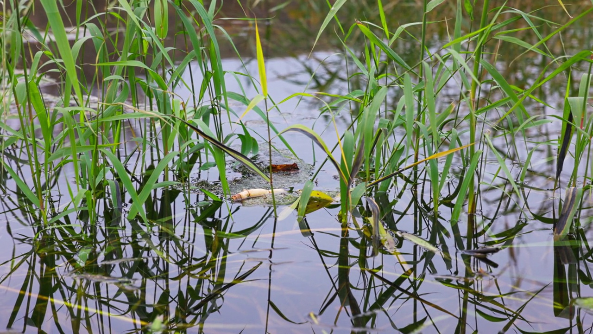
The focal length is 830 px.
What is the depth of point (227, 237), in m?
1.744
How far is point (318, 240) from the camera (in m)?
1.738
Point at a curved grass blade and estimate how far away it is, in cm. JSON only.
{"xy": [417, 163], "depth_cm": 168.0}
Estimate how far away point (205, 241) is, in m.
1.727
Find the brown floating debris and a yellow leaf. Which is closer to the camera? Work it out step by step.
Brown floating debris: at (254, 194), depth: about 196.8 cm
Yellow leaf: at (261, 63), depth: about 163.8 cm
Depths: 163.8 < 196.8
Answer: yellow leaf
